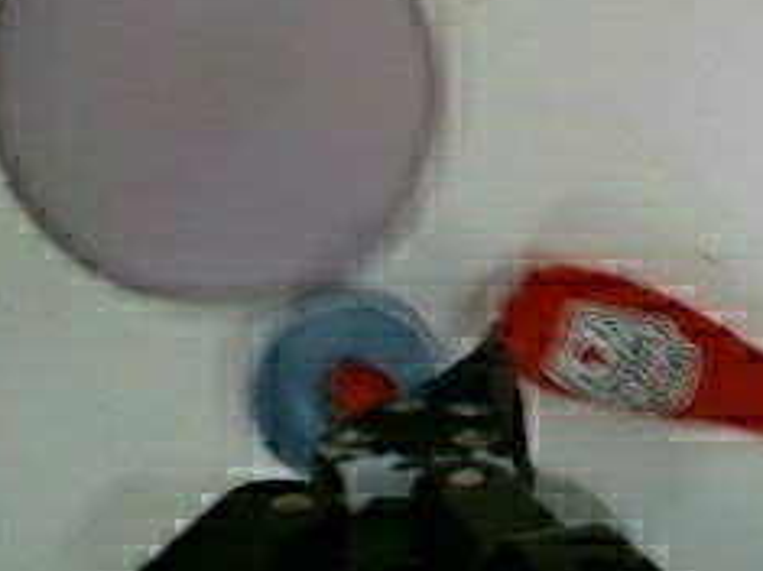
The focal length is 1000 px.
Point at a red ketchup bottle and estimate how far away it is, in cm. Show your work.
Position in the image: (644, 358)
Opposite edges: (626, 411), (665, 294)
Apparent size = √((665 - 626)² + (411 - 294)²) = 123 px
Actual size ≈ 7.1 cm
Depth = focal length × actual size / apparent size = 1000 × 7.1 / 123 = 57.7 cm
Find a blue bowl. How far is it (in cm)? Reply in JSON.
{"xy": [329, 368], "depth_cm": 56.3}
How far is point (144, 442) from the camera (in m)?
0.576
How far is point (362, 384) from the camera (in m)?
0.559
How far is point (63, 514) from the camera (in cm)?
57.3
